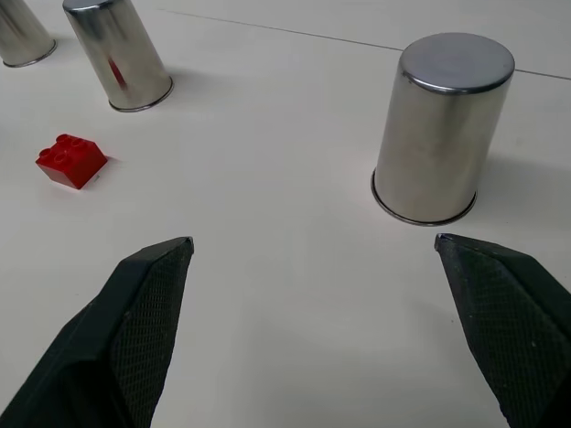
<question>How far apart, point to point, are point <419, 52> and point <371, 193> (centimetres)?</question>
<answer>The distance from point <419, 52> to point <371, 193> is 8.3 cm.</answer>
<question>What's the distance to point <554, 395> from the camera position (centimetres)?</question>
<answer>Point <554, 395> sits 6.1 cm from the camera.</answer>
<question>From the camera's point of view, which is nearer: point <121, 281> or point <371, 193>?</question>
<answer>Depth-wise, of point <121, 281> and point <371, 193>, the nearer is point <121, 281>.</answer>
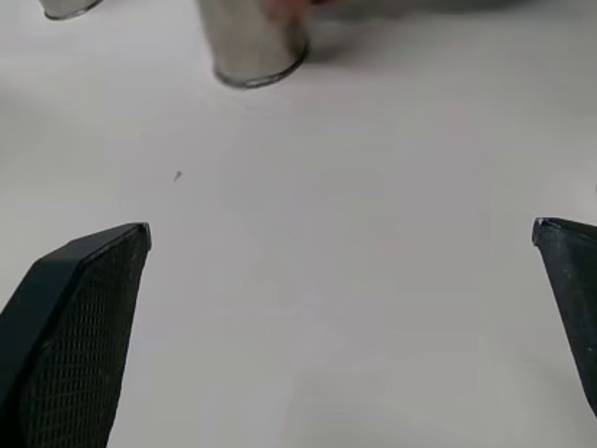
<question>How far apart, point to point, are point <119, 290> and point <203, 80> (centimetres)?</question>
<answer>The distance from point <119, 290> to point <203, 80> is 26.4 cm.</answer>
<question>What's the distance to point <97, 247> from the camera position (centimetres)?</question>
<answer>Point <97, 247> sits 8.4 cm from the camera.</answer>
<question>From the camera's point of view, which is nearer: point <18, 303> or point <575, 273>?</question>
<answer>Depth-wise, of point <18, 303> and point <575, 273>, the nearer is point <18, 303>.</answer>
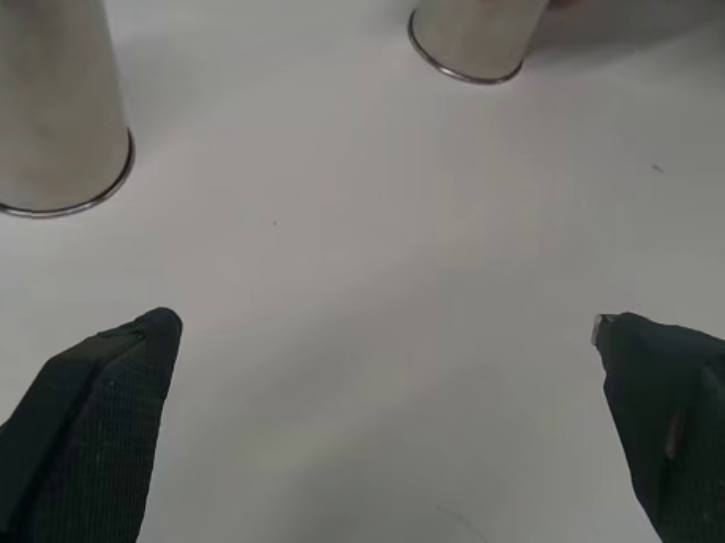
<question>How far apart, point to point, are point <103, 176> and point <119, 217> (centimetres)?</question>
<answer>The distance from point <103, 176> to point <119, 217> is 1.5 cm.</answer>
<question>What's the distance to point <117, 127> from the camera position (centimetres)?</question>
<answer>Point <117, 127> sits 20.7 cm from the camera.</answer>
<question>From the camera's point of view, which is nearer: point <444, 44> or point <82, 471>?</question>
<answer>Depth-wise, of point <444, 44> and point <82, 471>, the nearer is point <82, 471>.</answer>
